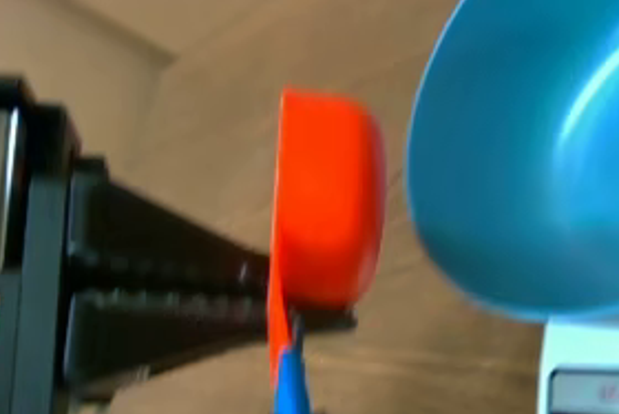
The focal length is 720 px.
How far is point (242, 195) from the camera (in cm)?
64.5
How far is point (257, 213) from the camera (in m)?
0.608
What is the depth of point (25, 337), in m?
0.161
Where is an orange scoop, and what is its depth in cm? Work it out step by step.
Position in the image: (328, 198)
Edges: (271, 230), (380, 237)
Size in pixels = √((380 - 271)² + (237 - 230)²) = 109 px
True size ≈ 2.8 cm
Distance from the camera = focal length · true size / size in pixels = 720 · 2.8 / 109 = 18.5 cm
